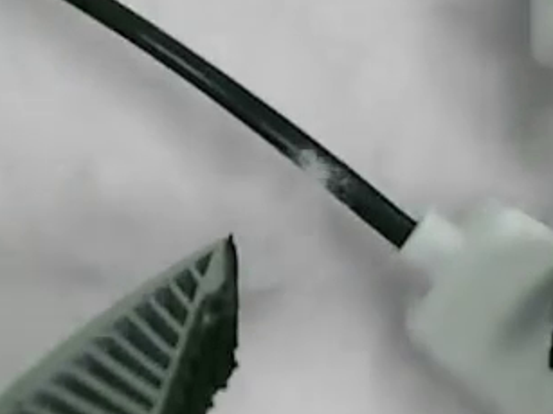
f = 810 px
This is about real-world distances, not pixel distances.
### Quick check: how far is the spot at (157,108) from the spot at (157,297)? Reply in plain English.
The segment joining the spot at (157,108) and the spot at (157,297) has a length of 1.5 inches.

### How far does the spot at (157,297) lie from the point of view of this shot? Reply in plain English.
The spot at (157,297) lies at roughly 4.5 inches from the camera.

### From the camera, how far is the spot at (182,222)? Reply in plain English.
The distance between the lens and the spot at (182,222) is 5.6 inches.

